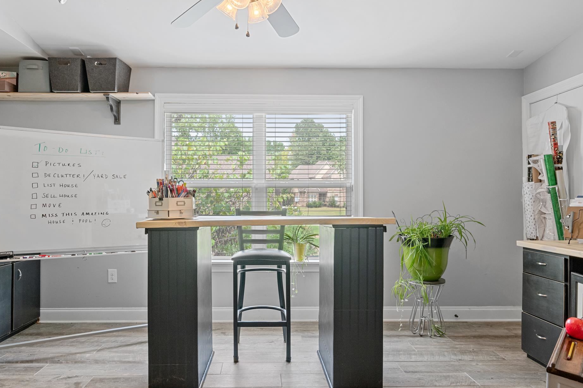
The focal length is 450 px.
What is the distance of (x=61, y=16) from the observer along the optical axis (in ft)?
9.80

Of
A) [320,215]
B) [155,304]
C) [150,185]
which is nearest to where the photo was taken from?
[155,304]

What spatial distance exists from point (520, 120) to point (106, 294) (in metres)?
4.18

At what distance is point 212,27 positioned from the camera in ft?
10.6

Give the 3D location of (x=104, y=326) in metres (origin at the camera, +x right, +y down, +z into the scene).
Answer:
(-1.66, 1.17, 3.87)

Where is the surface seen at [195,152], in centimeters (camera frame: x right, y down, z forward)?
(-92, -39, 419)

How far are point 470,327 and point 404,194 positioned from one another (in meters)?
1.29

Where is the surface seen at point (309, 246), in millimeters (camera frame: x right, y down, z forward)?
(160, 489, 4221)

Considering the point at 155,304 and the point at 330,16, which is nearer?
the point at 155,304

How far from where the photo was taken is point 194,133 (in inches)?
165

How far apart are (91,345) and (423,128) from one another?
3.41m

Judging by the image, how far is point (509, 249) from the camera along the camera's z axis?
433cm

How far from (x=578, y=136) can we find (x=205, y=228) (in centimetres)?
290

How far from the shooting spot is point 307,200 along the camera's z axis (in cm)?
429

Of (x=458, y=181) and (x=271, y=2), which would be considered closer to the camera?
(x=271, y=2)

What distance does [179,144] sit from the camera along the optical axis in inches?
164

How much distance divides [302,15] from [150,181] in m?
1.69

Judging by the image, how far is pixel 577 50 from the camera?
3.50 meters

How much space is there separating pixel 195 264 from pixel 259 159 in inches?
75.0

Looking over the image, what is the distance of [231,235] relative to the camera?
4245 mm

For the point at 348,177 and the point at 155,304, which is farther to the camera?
the point at 348,177

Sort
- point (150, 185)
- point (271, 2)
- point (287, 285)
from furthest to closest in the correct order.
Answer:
point (150, 185) → point (287, 285) → point (271, 2)

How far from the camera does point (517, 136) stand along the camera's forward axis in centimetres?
433
